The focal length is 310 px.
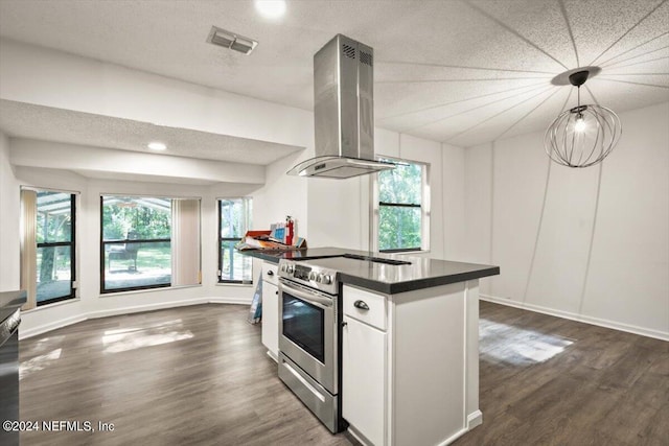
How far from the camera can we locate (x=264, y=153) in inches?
151

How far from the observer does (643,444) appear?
182 cm

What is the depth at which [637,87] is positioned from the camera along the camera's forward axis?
3074mm

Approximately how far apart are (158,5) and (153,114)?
1051 millimetres

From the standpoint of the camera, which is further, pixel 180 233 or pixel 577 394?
pixel 180 233

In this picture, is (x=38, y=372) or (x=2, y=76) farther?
(x=38, y=372)

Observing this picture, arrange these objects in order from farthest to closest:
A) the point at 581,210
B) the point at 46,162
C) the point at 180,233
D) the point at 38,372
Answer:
the point at 180,233
the point at 581,210
the point at 46,162
the point at 38,372

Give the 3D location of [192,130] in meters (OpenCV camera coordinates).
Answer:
(-1.36, -0.89, 2.94)

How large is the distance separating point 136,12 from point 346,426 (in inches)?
117

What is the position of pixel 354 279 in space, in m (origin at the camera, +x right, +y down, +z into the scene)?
(0.12, 0.32, 1.75)

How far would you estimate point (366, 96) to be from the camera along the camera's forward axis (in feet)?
7.87

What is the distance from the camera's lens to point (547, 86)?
3.03 meters

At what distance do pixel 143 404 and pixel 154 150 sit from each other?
2840mm

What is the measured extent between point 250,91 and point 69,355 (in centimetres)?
315

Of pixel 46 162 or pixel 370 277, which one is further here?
pixel 46 162

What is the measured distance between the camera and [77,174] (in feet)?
13.3

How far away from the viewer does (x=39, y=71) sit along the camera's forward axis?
90.5 inches

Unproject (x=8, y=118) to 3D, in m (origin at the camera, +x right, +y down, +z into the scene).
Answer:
(-2.77, -0.89, 2.61)

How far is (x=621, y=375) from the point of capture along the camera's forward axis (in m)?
2.61

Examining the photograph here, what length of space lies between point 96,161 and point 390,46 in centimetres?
351

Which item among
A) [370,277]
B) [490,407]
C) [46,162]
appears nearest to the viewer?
[370,277]

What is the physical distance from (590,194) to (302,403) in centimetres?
432

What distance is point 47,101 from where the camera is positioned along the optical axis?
2334 millimetres
